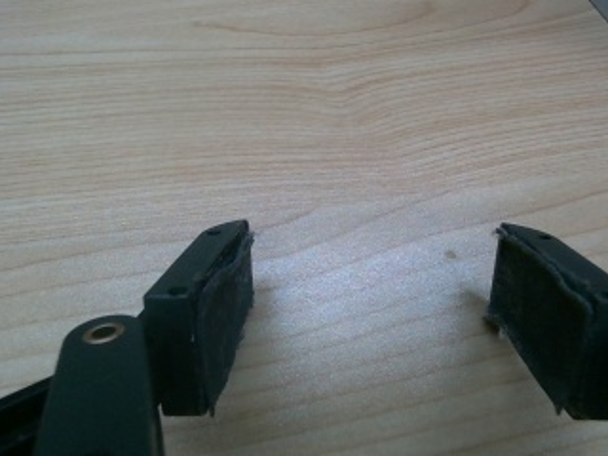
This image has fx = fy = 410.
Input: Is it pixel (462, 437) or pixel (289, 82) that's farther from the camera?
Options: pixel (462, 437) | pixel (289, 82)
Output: pixel (289, 82)
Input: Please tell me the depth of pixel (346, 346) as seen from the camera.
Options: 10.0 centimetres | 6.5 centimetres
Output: 10.0 centimetres
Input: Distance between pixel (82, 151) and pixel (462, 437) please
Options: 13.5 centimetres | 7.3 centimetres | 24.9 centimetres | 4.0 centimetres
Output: 13.5 centimetres
